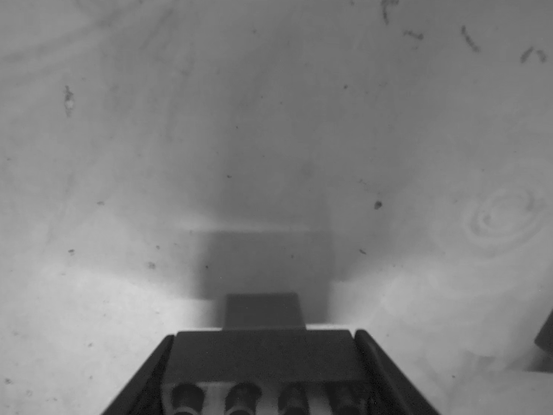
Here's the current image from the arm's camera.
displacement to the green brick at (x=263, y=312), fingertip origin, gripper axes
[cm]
right by 0.1 centimeters, up by 0.2 centimeters, forward by 1.1 centimeters

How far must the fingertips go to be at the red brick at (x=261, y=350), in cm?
1.5 centimeters

